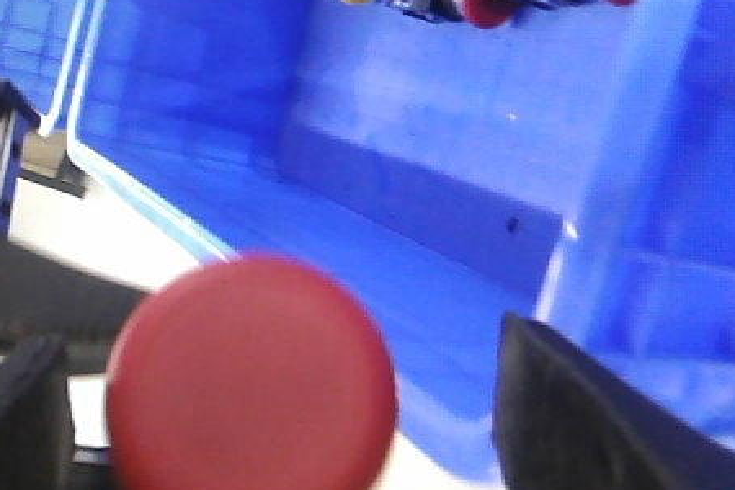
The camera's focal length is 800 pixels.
For alignment with the blue crate at [327, 124], the direction of travel is right.
The axial distance from the jaws to the blue crate at [327, 124] is 428 mm.
